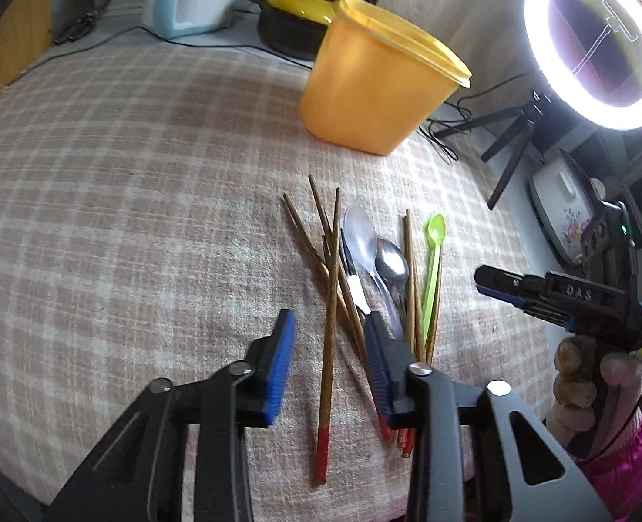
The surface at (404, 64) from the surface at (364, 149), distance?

Measured point to point, the surface at (404, 64) and the surface at (364, 149) are 11.8cm apart.

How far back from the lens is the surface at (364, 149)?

The surface at (364, 149) has a depth from the camera of 27.8cm.

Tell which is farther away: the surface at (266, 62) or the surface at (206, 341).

Of the surface at (266, 62) and the surface at (206, 341), the more remote from the camera is the surface at (266, 62).

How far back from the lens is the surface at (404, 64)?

As far as I can tell, the surface at (404, 64) is 16.6cm from the camera.

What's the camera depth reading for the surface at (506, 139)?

Measured from the camera, the surface at (506, 139) is 34.2cm away.

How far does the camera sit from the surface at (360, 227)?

Measured from the camera, the surface at (360, 227) is 21.4cm away.

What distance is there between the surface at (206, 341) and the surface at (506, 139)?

A straight line from the surface at (206, 341) to the surface at (506, 139) would be 50.2cm long.

